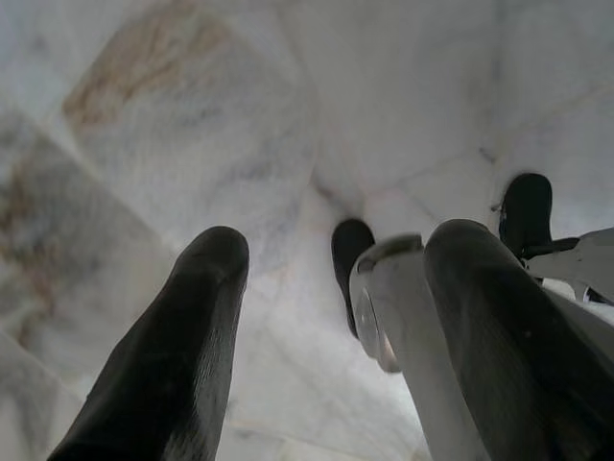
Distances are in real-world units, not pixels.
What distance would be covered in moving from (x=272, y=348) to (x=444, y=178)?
382mm

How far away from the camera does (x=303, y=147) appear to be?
588mm

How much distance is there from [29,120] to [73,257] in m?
0.223

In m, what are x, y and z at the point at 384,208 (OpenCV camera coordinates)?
(0.119, -0.037, 0.596)

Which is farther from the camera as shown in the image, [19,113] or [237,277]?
[19,113]

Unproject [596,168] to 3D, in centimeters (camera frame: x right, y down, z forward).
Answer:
(44.0, -9.8, 57.8)

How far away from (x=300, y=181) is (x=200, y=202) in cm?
16.0

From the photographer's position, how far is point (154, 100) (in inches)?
22.87

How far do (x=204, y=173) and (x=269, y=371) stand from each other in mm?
337

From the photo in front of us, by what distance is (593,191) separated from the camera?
0.583 m

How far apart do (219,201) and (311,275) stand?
18.6 cm

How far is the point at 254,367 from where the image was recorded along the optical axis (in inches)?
24.92

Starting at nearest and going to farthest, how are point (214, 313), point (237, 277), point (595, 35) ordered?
point (214, 313) < point (237, 277) < point (595, 35)

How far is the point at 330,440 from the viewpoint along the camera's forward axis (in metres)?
0.649

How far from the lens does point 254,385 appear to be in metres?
0.638

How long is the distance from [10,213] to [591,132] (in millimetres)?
915

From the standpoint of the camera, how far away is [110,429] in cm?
7.0

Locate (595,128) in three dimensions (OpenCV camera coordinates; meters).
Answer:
(0.432, -0.157, 0.570)

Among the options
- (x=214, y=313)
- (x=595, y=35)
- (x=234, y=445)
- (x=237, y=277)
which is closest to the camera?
(x=214, y=313)

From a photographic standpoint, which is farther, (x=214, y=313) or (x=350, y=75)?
(x=350, y=75)

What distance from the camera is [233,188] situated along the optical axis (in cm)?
59.8

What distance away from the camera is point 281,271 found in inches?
24.11
